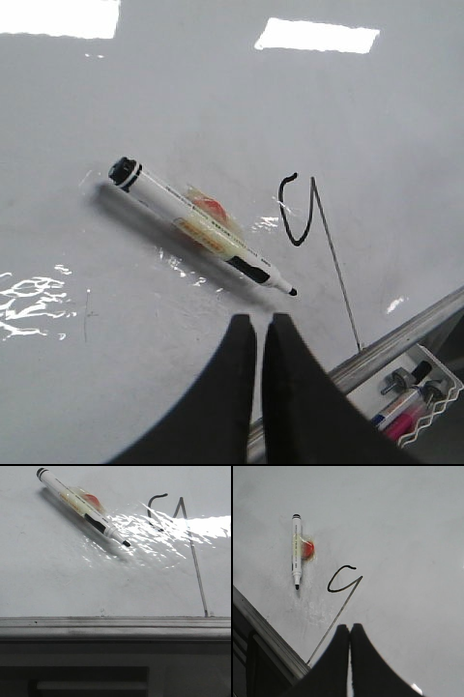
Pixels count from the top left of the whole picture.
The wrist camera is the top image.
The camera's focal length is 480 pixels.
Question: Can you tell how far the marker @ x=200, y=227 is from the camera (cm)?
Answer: 26.1 cm.

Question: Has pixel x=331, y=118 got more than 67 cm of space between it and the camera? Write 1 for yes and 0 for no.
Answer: 0

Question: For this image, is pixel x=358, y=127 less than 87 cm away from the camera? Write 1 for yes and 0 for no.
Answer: 1

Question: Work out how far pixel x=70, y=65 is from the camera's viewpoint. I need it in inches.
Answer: 9.6 in.

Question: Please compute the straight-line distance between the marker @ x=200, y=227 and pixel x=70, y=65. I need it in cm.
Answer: 10.5 cm.

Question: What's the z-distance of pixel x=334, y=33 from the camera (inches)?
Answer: 15.3 in.

